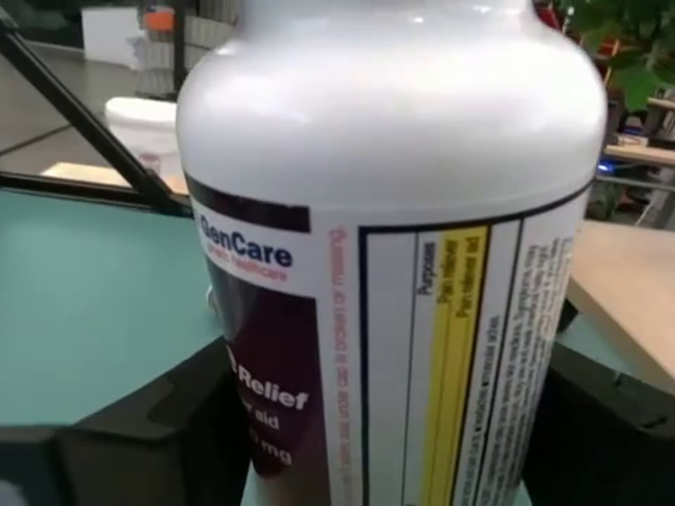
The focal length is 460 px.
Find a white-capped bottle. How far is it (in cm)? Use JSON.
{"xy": [393, 118], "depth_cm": 4.9}
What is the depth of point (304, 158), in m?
0.05
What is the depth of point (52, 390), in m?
0.30
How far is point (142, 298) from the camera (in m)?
0.41
